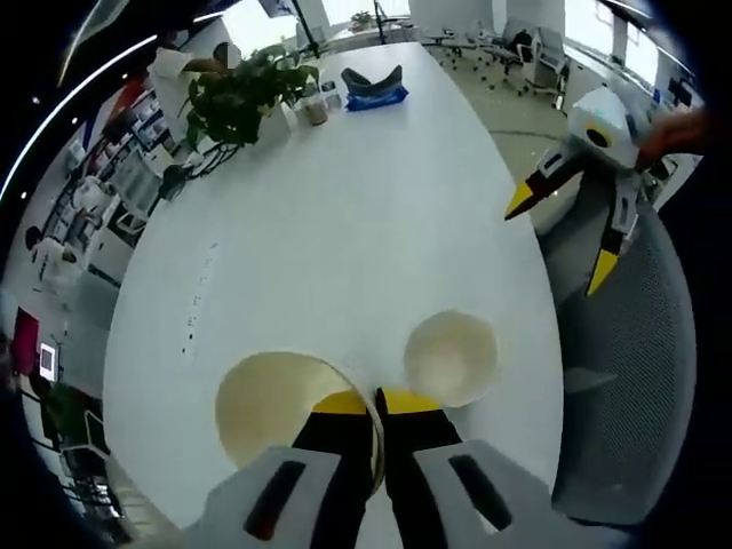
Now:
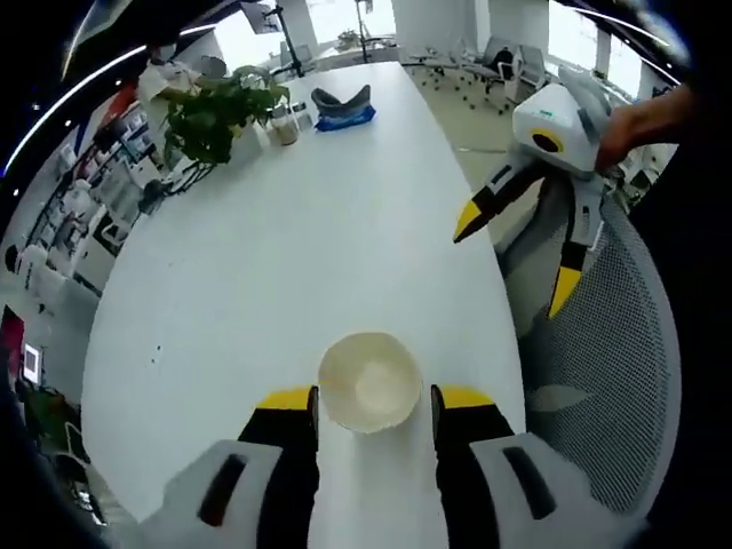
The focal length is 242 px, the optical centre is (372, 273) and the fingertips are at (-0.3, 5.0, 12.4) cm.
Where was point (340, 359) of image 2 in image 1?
[426, 337]
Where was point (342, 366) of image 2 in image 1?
[428, 344]
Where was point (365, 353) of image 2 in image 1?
[451, 331]
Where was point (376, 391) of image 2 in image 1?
[456, 369]
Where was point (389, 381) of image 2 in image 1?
[469, 358]
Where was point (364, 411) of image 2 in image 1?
[443, 388]
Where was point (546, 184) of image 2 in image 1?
[586, 175]
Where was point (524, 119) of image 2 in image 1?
[581, 114]
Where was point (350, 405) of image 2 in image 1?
[431, 382]
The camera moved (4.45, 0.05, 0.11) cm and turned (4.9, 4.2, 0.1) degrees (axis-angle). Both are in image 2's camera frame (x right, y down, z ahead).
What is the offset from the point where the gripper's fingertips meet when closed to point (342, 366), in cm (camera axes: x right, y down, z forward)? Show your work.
In image 1: (428, 344)
Lens distortion: too large to triangulate
Estimated depth ≈ 16.9 cm
Right of the camera ≈ -2.2 cm
Down from the camera ≈ 6.9 cm
From the fingertips = (right, down, depth) - fingertips = (-2.2, 6.9, 16.9) - (-0.3, 5.0, 12.4) = (-1.9, 1.9, 4.5) cm
Would closing now pinch that exact spot? no
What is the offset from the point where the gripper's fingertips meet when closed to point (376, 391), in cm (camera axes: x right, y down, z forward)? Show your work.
In image 1: (456, 369)
Lens distortion: too large to triangulate
Estimated depth ≈ 16.7 cm
Right of the camera ≈ 0.4 cm
Down from the camera ≈ 8.9 cm
From the fingertips = (right, down, depth) - fingertips = (0.4, 8.9, 16.7) - (-0.3, 5.0, 12.4) = (0.7, 3.9, 4.3) cm
Would closing now pinch that exact spot? no
